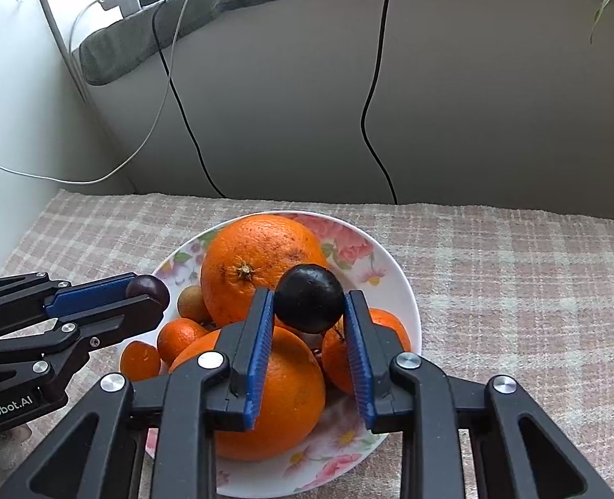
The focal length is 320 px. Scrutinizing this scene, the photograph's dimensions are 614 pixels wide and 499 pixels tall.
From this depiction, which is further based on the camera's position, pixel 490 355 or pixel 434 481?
pixel 490 355

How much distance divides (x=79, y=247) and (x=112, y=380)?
0.322m

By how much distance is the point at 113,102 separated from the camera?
41.9 centimetres

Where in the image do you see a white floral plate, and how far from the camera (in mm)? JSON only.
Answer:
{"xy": [386, 264], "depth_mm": 180}

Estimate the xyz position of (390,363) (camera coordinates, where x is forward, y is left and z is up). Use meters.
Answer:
(0.083, -0.023, -0.032)

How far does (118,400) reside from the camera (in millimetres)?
63

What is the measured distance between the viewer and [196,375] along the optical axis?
75 millimetres

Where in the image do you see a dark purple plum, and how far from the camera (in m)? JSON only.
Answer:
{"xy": [152, 287], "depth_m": 0.151}

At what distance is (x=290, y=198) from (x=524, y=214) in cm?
31.1

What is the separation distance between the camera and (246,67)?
0.315 m

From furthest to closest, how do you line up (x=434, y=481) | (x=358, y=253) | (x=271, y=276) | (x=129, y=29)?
(x=129, y=29) → (x=358, y=253) → (x=271, y=276) → (x=434, y=481)

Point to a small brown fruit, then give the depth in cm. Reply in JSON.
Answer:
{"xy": [192, 302], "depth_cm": 18.7}

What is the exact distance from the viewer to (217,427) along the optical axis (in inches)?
2.77

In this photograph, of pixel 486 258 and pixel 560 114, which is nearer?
pixel 486 258

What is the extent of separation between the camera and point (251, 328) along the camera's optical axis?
97 millimetres

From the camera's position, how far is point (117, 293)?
0.153 m

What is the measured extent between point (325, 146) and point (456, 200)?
17.6 centimetres

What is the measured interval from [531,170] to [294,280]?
0.343 metres

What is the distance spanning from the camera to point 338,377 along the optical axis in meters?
0.136

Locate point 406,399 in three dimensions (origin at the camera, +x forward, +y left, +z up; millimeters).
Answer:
(73, -25, -38)
